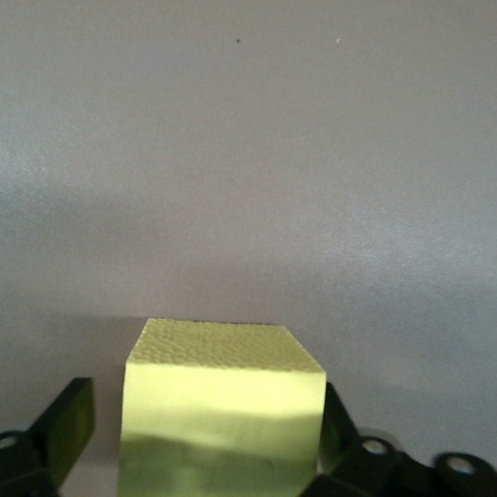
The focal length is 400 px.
> Is the green block at (x=223, y=399) less than 10 centimetres from where the fingers end?
Yep
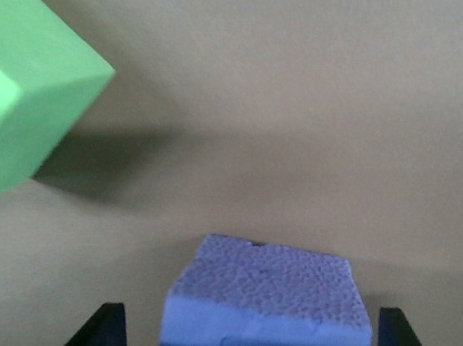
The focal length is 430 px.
> Is the purple block at (x=268, y=334) less than 6.5 centimetres from where the fingers end?
Yep
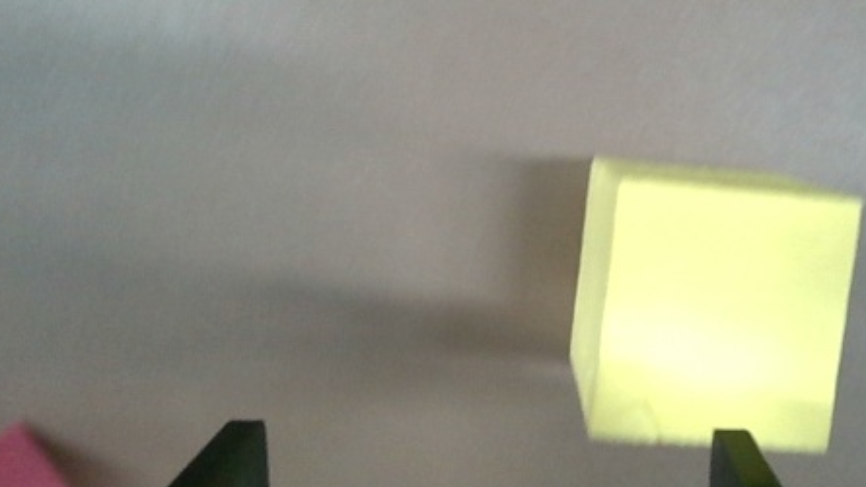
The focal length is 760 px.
> Is the yellow block at (x=715, y=271) less than 3.8 centimetres from where the fingers end?
Nope
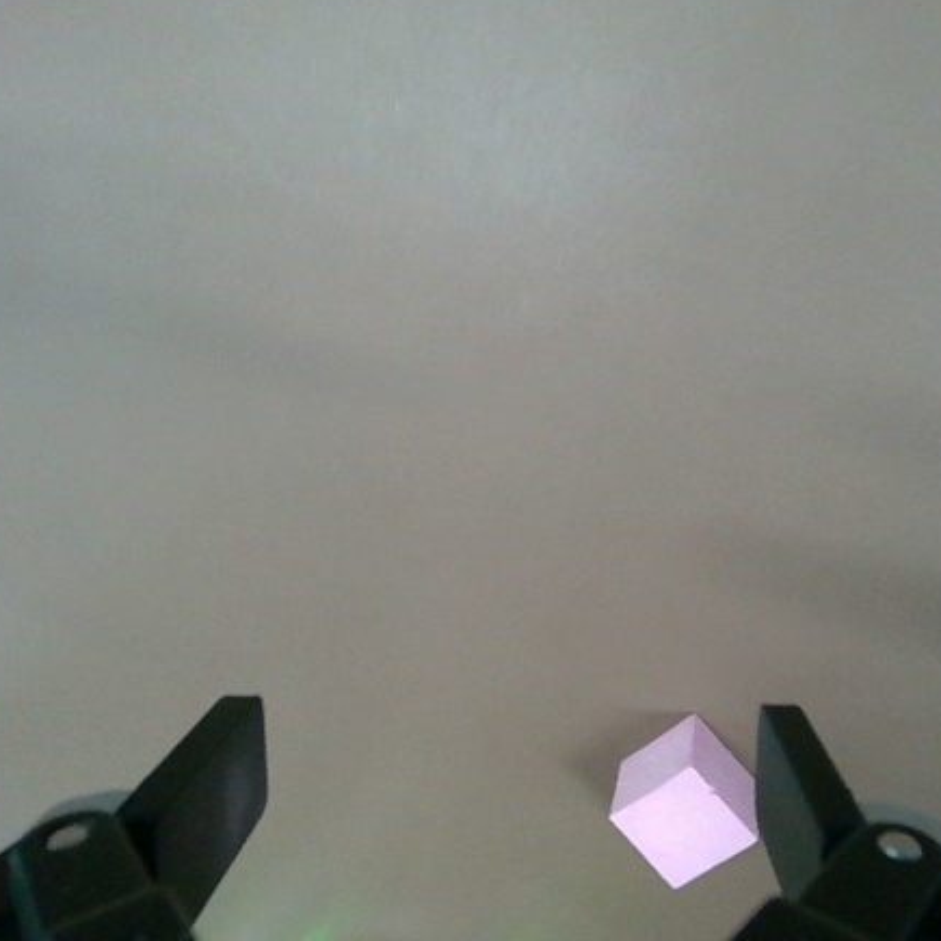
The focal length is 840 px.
> Is the pink block at (x=684, y=794) less than 51 centimetres from where the fingers end?
Yep
